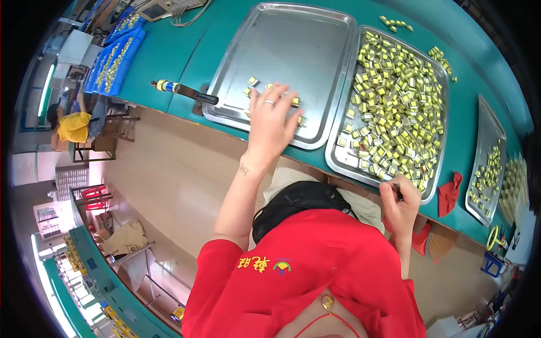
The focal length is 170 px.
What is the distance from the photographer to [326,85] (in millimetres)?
327

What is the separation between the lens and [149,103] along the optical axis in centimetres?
42.3

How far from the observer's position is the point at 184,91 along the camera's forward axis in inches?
10.94

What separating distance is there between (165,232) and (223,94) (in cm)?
156.4

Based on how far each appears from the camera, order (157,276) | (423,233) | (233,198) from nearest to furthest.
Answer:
1. (233,198)
2. (423,233)
3. (157,276)

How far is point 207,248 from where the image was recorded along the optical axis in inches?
11.42

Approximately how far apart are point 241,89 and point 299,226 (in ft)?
1.039

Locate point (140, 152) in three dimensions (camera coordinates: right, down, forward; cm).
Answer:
(-137.0, -19.1, 134.3)

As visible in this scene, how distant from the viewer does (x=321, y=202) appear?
15.60 inches

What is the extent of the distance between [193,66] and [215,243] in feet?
1.514

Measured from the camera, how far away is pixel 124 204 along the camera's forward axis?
1.547 meters

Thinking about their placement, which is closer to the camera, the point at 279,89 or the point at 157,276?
the point at 279,89

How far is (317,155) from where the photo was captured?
0.335m

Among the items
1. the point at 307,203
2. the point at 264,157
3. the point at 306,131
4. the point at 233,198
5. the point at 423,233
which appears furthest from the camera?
the point at 423,233

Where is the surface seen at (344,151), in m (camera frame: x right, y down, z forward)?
(0.140, -0.041, 0.333)

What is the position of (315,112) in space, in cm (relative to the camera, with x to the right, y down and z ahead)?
(8.2, -12.5, 34.2)

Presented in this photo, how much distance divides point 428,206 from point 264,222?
437mm

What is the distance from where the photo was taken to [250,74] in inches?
13.95

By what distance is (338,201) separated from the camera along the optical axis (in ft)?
1.314

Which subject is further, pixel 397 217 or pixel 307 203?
pixel 307 203

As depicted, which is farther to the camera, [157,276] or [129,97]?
[157,276]

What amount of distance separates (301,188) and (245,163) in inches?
8.38

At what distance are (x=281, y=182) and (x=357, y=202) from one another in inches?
8.98
